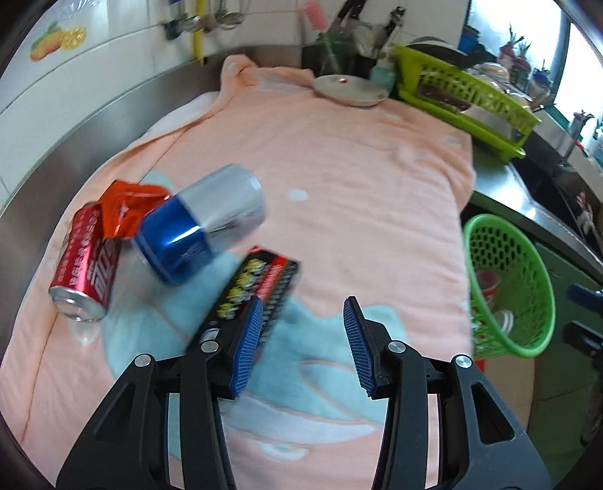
Looking at this photo, is the spot at pixel (275,280) farther from the camera than the spot at pixel (153,146)? Return a boolean. -> False
Compared with the spot at pixel (322,187), is the spot at pixel (314,325) farther from the camera? Return a boolean. -> False
what is distance of the spot at pixel (324,254) to the camera
Report lengths in mm. A rough figure will do. -> 215mm.
Does the spot at pixel (290,417) lie farther from the camera than the spot at pixel (329,122)? Return a boolean. -> False
